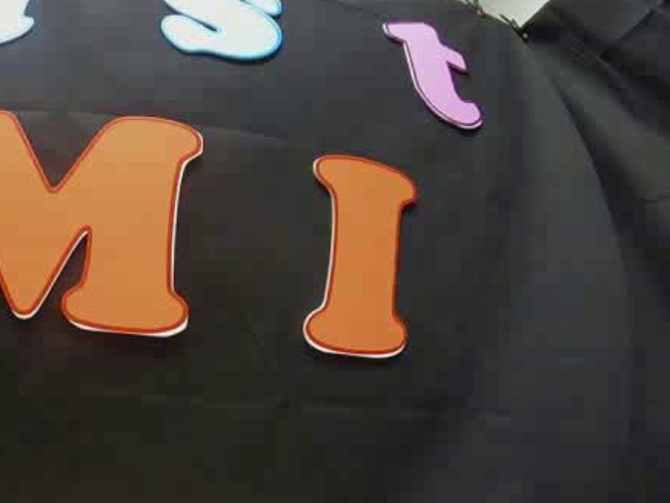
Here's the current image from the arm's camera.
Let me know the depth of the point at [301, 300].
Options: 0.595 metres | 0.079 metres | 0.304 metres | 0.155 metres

0.595 metres

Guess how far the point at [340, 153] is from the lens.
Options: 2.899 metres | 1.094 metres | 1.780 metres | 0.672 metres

0.672 metres

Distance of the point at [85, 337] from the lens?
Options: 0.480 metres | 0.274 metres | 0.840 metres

0.480 metres

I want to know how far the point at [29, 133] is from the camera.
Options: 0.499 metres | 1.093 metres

0.499 metres

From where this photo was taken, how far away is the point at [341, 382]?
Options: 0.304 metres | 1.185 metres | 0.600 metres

0.600 metres

